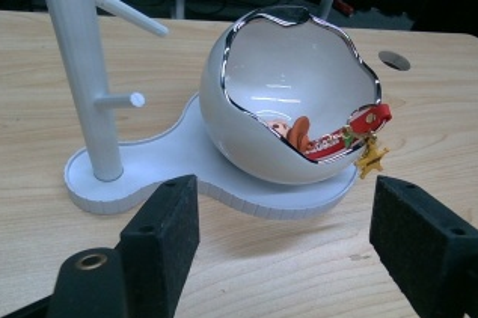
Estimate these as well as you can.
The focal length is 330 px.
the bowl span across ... 12.1 cm.
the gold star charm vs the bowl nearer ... The gold star charm.
